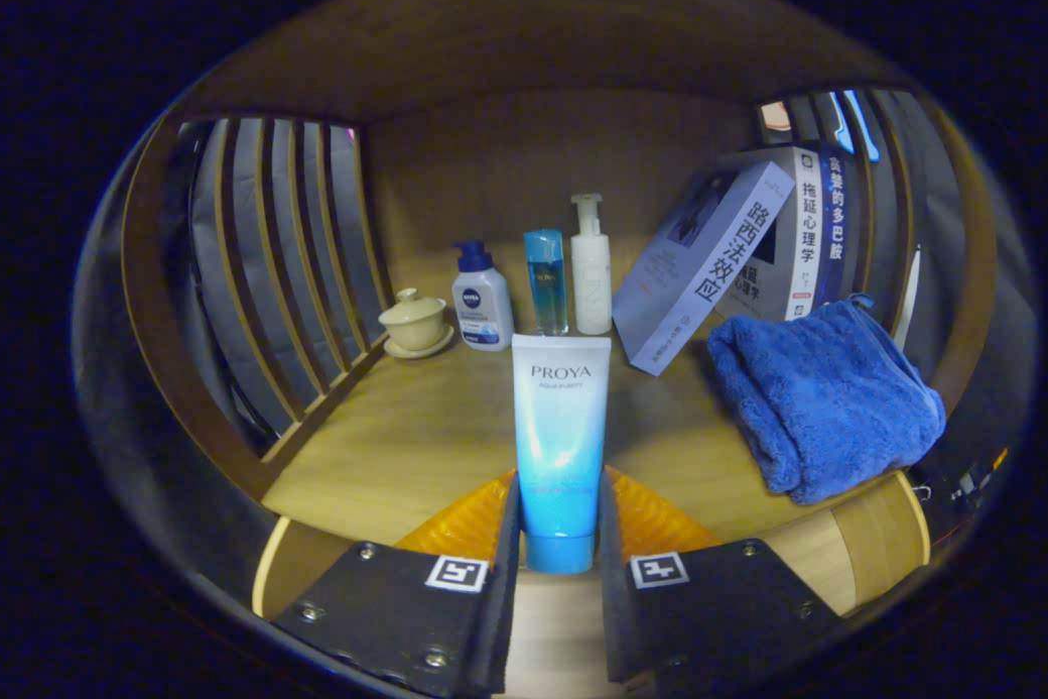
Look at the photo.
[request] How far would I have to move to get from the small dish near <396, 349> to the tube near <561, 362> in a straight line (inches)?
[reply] 11.6 inches.
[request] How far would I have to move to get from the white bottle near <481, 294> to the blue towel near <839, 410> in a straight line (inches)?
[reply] 12.9 inches.
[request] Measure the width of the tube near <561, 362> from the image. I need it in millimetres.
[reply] 33 millimetres.
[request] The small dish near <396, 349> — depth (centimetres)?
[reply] 34.9 centimetres.
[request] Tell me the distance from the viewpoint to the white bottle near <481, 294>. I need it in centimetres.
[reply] 32.9 centimetres.
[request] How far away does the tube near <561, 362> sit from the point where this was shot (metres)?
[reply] 0.123 metres.
